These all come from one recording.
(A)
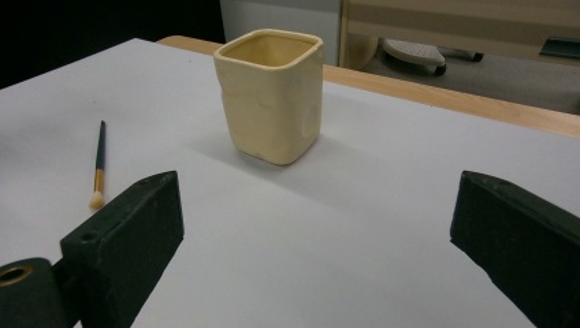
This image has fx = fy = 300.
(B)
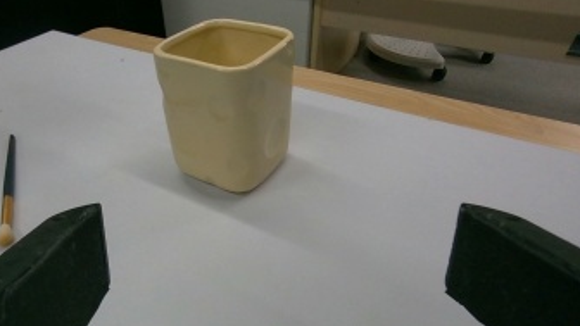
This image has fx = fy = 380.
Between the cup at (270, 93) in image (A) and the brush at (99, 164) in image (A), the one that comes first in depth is the cup.
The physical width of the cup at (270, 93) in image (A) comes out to 3.8 inches.
